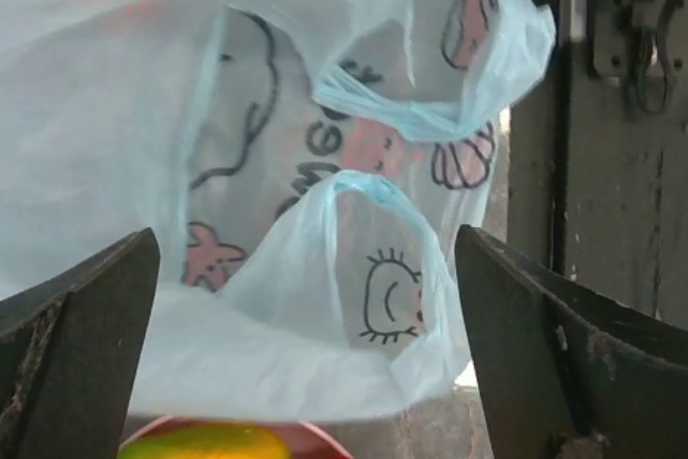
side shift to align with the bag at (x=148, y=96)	left: 106 mm
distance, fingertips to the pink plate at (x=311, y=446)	250 mm
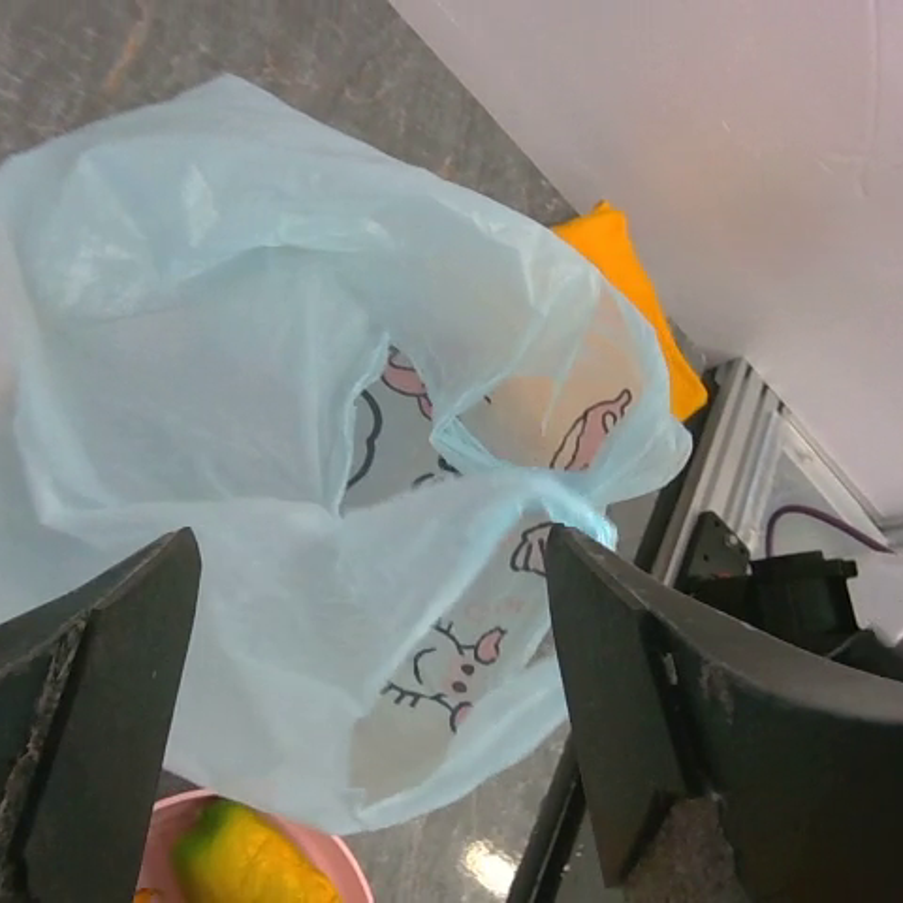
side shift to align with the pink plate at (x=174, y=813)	left: 100 mm
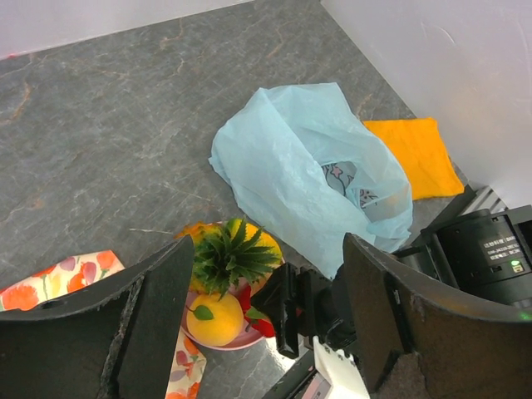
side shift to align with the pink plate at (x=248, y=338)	left: 33 mm
